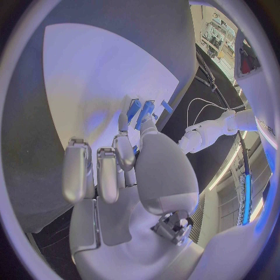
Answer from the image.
3D distance between point x=106, y=120 and point x=197, y=136 (inches) = 14.6
further back: point x=162, y=65 or point x=197, y=136 = point x=197, y=136
point x=99, y=90 depth estimate (inches) = 3.3
estimated depth of point x=198, y=146 (inches) = 11.8
more distant of point x=103, y=113 / point x=179, y=132 = point x=179, y=132
